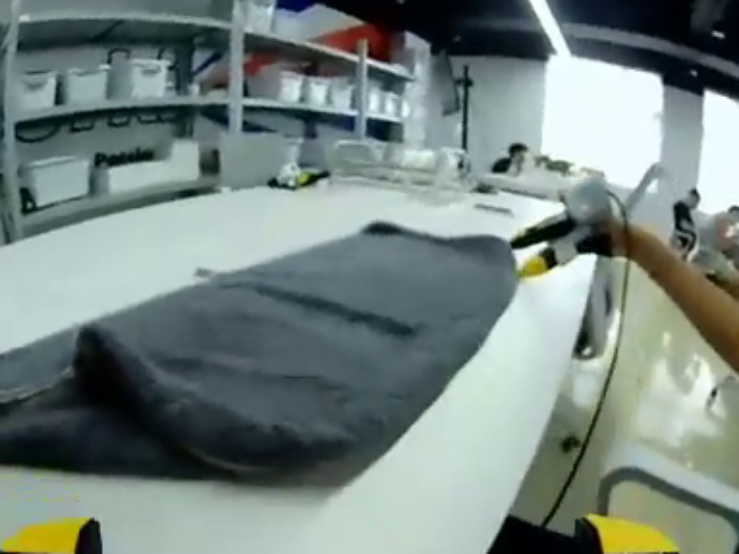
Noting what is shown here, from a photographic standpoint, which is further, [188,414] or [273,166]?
[273,166]

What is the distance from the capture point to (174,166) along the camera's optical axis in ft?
8.108

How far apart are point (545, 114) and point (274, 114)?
12.623 ft

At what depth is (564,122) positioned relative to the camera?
5.111 meters

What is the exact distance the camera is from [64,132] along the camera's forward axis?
204.5cm

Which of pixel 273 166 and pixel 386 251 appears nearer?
pixel 386 251

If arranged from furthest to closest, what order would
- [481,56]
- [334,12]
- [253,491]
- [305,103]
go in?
1. [481,56]
2. [334,12]
3. [305,103]
4. [253,491]

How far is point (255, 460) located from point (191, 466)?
4.3 centimetres

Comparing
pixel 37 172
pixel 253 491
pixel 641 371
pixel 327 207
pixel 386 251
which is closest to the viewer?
pixel 253 491

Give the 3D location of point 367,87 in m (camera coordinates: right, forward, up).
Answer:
(0.013, 3.814, 1.912)

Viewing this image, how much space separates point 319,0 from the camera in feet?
12.599

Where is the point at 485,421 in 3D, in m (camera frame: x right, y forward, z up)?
(0.080, 0.256, -0.095)

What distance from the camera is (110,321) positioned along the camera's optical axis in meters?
0.347

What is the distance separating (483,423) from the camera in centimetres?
25.4

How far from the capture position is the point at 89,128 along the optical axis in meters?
2.199

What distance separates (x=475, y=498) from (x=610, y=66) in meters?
6.347

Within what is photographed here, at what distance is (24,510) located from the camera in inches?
5.26

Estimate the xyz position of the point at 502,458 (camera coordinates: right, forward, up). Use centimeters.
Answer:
(8.4, 22.3, -10.7)

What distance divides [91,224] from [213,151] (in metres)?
2.192

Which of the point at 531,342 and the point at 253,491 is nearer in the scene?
the point at 253,491

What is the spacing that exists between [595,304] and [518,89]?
5.534m

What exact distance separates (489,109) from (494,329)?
6.162 meters

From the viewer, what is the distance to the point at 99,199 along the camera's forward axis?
1974 mm
